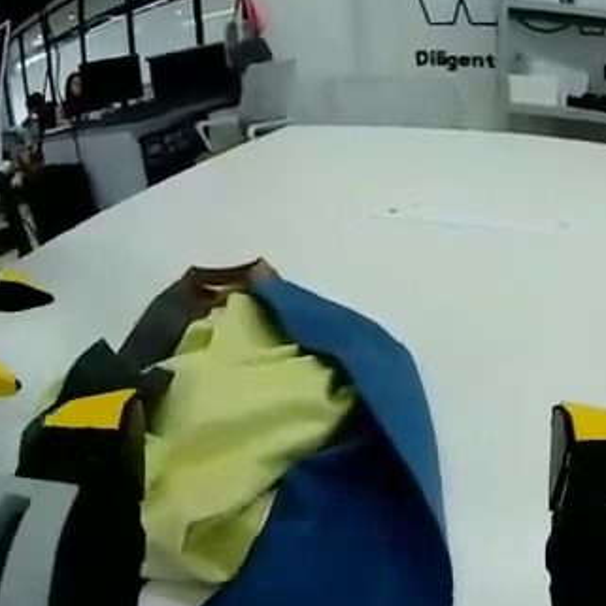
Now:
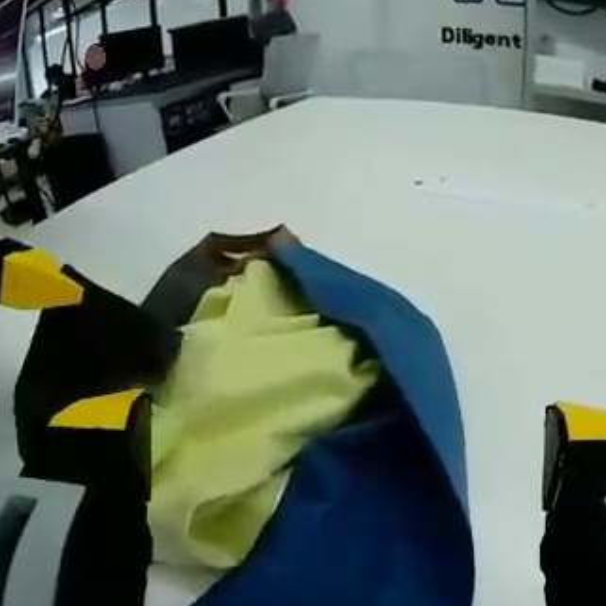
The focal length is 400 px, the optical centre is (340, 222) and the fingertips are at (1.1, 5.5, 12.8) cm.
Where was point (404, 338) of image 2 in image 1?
[378, 365]
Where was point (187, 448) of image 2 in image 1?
[177, 471]
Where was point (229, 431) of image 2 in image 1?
[216, 455]
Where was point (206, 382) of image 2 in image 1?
[193, 412]
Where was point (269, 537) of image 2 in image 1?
[257, 553]
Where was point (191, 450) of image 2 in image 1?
[181, 473]
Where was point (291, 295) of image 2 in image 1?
[271, 327]
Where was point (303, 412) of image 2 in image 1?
[285, 437]
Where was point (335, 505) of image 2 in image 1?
[318, 522]
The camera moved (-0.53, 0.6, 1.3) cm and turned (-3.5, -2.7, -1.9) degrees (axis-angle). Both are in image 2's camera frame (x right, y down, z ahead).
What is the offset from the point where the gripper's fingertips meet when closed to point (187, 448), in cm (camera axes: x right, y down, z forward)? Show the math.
In image 1: (177, 471)
Lens distortion: too large to triangulate
Estimated depth ≈ 16.6 cm
Right of the camera ≈ -7.7 cm
Down from the camera ≈ 11.3 cm
Offset = (right, down, depth) - fingertips = (-7.7, 11.3, 16.6) - (1.1, 5.5, 12.8) = (-8.8, 5.8, 3.8) cm
Between the fingers? no
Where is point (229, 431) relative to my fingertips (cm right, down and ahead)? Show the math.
In image 1: (216, 455)
Lens distortion: too large to triangulate
Estimated depth ≈ 17.3 cm
Right of the camera ≈ -5.5 cm
Down from the camera ≈ 10.3 cm
Offset = (right, down, depth) - fingertips = (-5.5, 10.3, 17.3) - (1.1, 5.5, 12.8) = (-6.6, 4.8, 4.5) cm
Between the fingers? no
